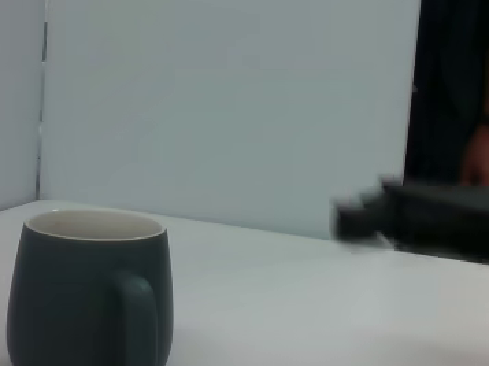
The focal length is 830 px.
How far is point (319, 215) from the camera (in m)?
0.85
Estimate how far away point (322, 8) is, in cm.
83.1
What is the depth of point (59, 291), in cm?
44.4
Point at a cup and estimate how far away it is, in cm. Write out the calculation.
Pixel: (91, 285)
Edge pixels: (8, 306), (171, 306)
Apparent size = 171 − 8 = 163 px
Real size ≈ 9.2 cm
Depth = focal length × real size / apparent size = 830 × 9.2 / 163 = 46.8 cm
